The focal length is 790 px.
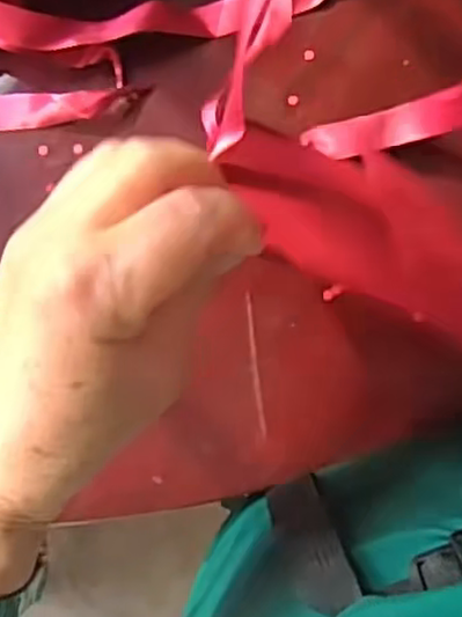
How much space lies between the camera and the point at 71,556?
1.328 metres

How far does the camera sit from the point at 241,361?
428mm

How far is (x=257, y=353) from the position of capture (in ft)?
1.407

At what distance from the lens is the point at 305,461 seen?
42.7cm

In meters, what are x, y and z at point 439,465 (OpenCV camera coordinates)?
(0.095, 0.071, 0.361)

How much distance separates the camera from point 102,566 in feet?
4.356

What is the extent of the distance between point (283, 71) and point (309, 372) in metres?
0.169

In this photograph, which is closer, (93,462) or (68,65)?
(93,462)

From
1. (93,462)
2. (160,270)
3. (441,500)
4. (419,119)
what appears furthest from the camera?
(419,119)

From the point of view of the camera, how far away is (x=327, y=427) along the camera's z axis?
1.398 ft

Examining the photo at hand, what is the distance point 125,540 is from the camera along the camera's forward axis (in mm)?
1327

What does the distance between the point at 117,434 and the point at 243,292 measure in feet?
0.645

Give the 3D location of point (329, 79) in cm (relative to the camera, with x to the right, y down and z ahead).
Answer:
(5.6, -13.1, 43.7)

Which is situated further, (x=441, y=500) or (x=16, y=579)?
(x=441, y=500)

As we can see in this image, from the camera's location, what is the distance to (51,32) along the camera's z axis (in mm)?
426

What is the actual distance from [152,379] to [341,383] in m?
0.197

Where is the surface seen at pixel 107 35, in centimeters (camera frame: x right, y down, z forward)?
(-6.9, -15.2, 42.9)

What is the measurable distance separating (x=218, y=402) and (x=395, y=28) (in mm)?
231

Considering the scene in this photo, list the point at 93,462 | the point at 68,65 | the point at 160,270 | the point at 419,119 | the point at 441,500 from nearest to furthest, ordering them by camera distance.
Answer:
the point at 160,270 → the point at 93,462 → the point at 441,500 → the point at 419,119 → the point at 68,65

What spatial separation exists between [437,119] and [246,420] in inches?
7.36

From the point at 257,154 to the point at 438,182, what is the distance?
0.357 feet

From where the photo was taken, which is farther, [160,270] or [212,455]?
[212,455]

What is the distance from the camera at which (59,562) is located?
4.339 ft
